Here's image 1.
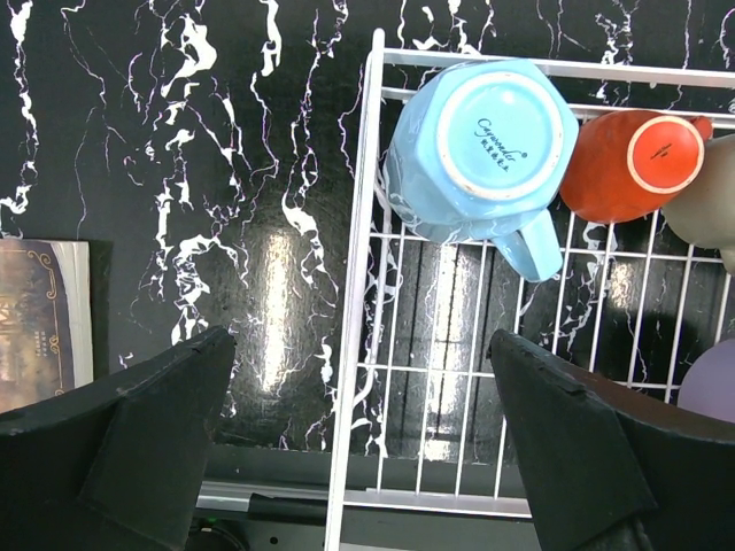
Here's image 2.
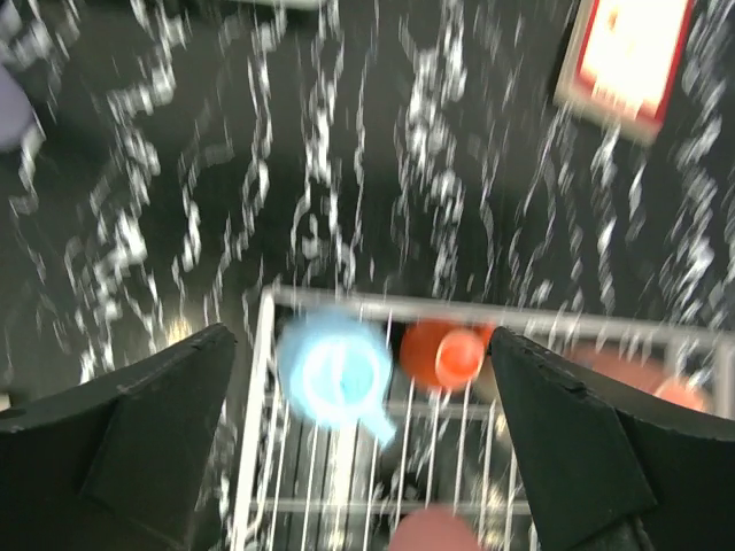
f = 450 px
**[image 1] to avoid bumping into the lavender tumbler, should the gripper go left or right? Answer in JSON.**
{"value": "left"}

